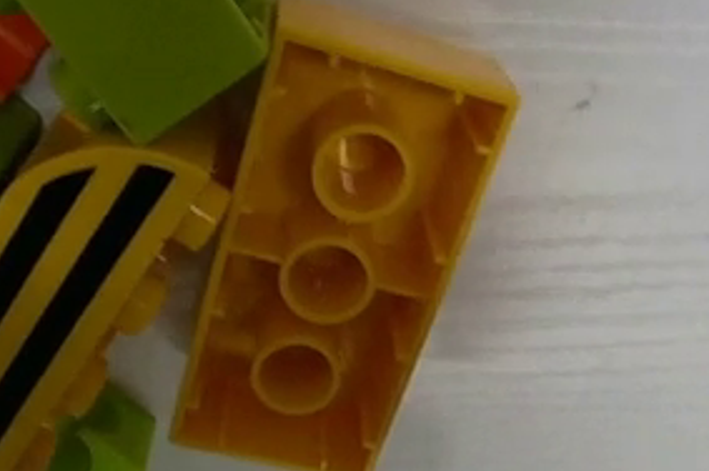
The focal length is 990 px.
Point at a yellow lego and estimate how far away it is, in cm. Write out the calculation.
Pixel: (382, 124)
Edge pixels: (228, 217), (449, 274)
Size in pixels = sqrt((449 - 228)^2 + (274 - 217)^2) = 228 px
True size: about 3.1 cm
Depth = focal length * true size / size in pixels = 990 * 3.1 / 228 = 13.5 cm
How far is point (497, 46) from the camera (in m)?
0.141
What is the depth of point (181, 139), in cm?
12.0
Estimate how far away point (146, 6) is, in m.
0.107
